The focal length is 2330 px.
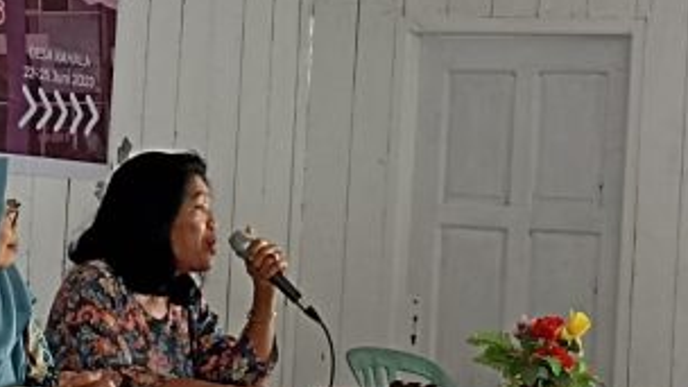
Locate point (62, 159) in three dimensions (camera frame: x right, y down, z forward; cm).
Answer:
(-83, -10, 686)

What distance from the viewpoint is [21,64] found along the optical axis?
21.7 feet

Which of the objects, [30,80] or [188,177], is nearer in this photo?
[188,177]

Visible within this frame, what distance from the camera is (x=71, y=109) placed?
6.89m

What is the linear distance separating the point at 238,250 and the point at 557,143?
10.2 ft

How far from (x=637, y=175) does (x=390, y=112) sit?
0.92 m

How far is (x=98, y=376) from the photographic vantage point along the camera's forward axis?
4.05 m

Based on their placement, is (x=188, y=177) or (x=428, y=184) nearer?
(x=188, y=177)

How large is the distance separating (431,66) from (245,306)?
1062mm

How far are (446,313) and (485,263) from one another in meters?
0.22

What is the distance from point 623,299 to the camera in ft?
25.6

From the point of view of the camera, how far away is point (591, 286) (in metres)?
7.93

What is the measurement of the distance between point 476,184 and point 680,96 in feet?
2.61

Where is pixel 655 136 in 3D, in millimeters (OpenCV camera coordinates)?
(1025, -188, 7778)

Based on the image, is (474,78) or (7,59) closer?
(7,59)

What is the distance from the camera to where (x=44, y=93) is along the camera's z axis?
6.74 m

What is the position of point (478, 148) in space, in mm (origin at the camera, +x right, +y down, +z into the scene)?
(464, -157, 8100)

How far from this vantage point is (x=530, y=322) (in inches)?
211

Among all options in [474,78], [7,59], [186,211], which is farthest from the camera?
[474,78]

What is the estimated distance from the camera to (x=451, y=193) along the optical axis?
321 inches

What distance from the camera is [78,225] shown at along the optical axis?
23.0 ft

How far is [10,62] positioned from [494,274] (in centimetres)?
220

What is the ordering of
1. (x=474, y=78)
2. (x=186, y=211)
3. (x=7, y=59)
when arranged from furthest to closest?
(x=474, y=78)
(x=7, y=59)
(x=186, y=211)
